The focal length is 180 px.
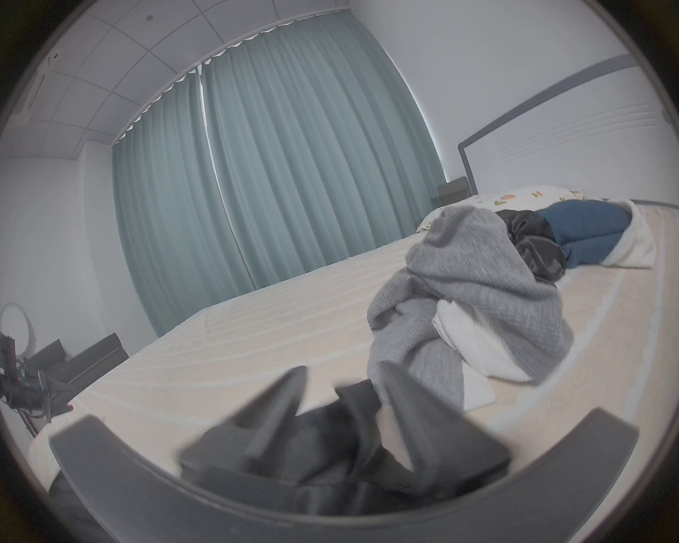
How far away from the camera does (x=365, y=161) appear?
47.10 inches

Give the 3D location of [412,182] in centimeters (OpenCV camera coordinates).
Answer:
(56.9, -69.0, 126.9)

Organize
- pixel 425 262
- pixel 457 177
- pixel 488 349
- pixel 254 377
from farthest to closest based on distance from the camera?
pixel 457 177 → pixel 254 377 → pixel 425 262 → pixel 488 349

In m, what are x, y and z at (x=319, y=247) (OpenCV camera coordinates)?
(-0.139, -0.181, 1.329)

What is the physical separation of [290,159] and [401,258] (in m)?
1.146

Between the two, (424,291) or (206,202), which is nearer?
(424,291)

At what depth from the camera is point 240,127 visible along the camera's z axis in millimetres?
1125

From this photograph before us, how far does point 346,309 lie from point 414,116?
1621mm

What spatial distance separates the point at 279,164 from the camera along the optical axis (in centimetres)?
120.1

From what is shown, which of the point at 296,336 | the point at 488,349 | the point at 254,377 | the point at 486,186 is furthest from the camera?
the point at 486,186

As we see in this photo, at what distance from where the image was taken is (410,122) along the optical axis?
1.138 meters

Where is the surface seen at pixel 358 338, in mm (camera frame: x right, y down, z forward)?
(26, 90, 239)

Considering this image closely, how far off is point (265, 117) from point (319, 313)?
1.589m

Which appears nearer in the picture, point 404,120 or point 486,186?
point 486,186

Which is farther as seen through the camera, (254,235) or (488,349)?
(254,235)

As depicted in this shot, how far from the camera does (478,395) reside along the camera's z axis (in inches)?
3.67

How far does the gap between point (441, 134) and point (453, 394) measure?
1549 mm

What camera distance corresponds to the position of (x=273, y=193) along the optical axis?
1.248 metres

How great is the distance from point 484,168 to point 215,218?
6.189 feet

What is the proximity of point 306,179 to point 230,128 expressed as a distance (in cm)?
84.9

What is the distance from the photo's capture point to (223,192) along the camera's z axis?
1.240m

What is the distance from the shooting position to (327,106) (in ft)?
3.604

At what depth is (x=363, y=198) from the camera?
49.39 inches
